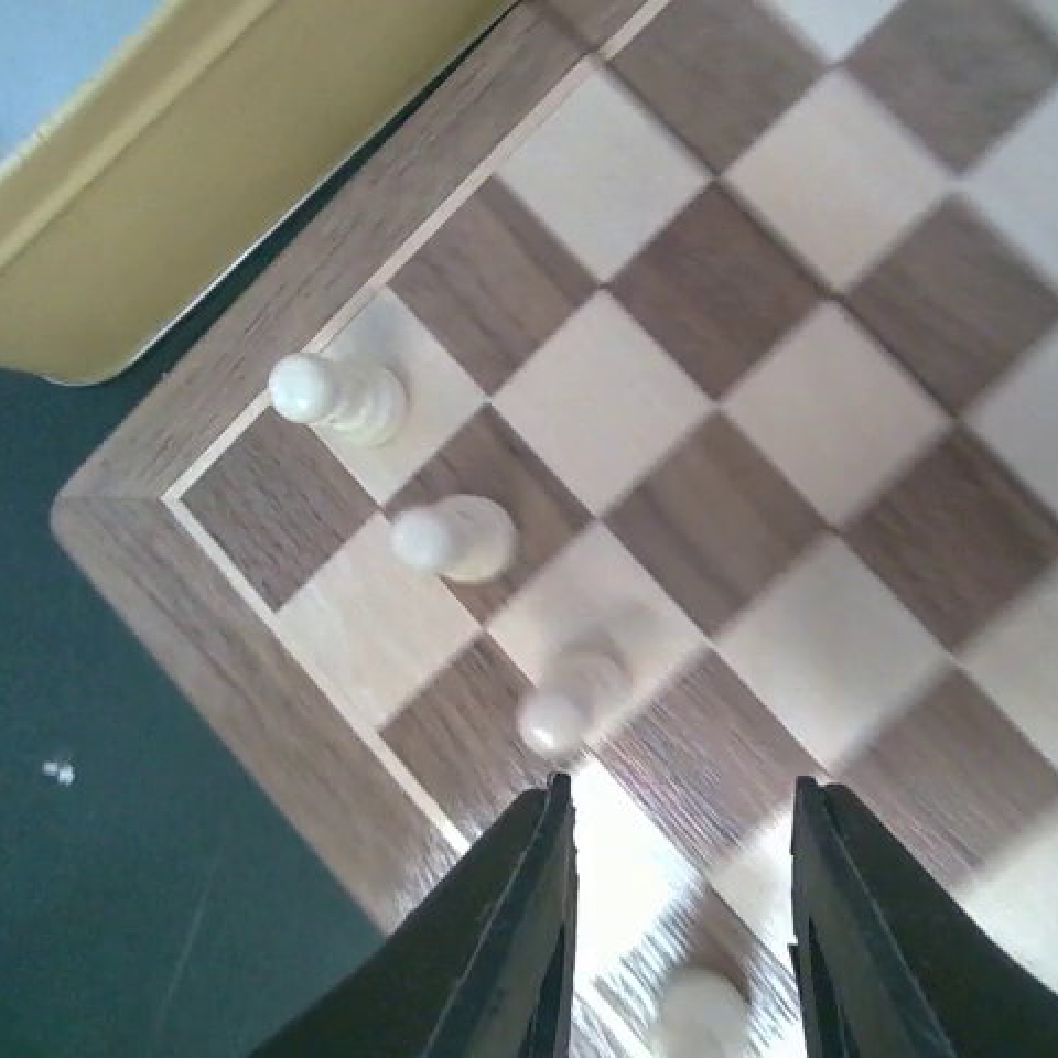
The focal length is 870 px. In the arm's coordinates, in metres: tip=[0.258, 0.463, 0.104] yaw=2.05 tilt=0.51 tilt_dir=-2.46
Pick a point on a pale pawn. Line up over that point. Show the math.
Pale pawn: pixel (587, 682)
Spot straight below the gripper: (720, 732)
Offset right in the image ~ -0.024 m
Offset up in the image ~ 0.009 m
Image right, in the arm's axes = (cos(yaw), sin(yaw)) = (cos(2.05), sin(2.05)) = (-0.461, 0.887)
Image up, in the arm's axes = (-sin(yaw), cos(yaw)) = (-0.887, -0.461)
Move = offset right * image right + offset up * image up = -0.024 * (-0.461, 0.887) + 0.009 * (-0.887, -0.461) = (0.003, -0.025) m
Target = tip + move = (0.258, 0.463) + (0.003, -0.025) = (0.261, 0.438) m
Length of the move = sqrt(0.003**2 + (-0.025)**2) = 0.025 m
Lined up before the move (within 0.02 m)? 0.025 >= 0.02, so no
